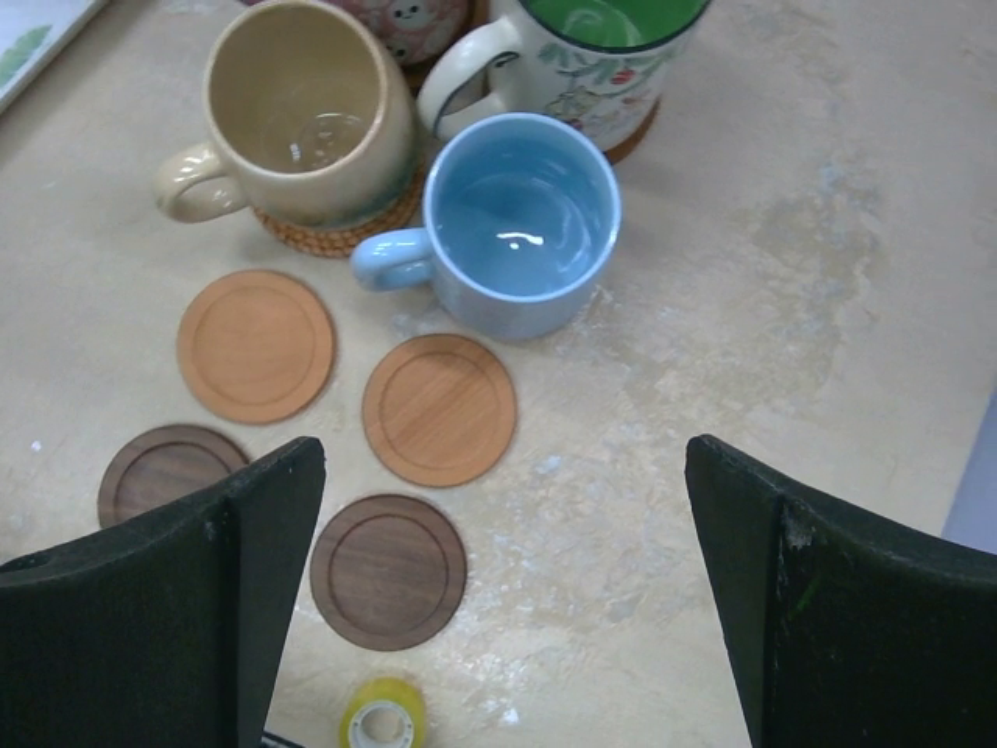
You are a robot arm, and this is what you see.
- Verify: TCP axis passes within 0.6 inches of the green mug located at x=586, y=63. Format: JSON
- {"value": false}
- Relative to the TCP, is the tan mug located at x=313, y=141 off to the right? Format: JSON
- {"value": false}
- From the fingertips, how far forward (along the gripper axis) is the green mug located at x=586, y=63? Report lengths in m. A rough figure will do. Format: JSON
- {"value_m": 0.19}
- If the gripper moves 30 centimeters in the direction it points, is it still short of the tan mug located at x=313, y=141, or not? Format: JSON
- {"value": false}
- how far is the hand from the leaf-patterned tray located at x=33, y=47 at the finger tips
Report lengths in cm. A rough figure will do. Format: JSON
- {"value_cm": 41}
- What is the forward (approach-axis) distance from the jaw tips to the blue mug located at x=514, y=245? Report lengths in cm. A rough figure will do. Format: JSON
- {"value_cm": 21}
